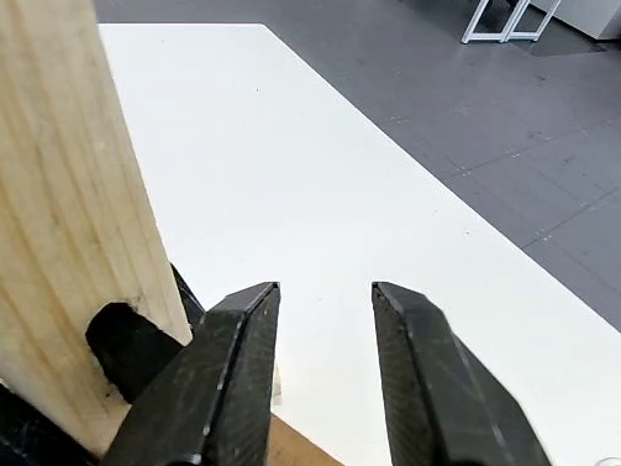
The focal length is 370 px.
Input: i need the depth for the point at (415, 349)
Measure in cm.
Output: It's about 6.3 cm away.
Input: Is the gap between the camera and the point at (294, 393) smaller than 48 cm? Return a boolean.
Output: true
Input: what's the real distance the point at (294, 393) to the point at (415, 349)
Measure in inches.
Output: About 6.6 in, straight-line.
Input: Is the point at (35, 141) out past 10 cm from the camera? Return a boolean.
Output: false
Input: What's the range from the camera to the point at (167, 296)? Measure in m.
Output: Approximately 0.093 m.
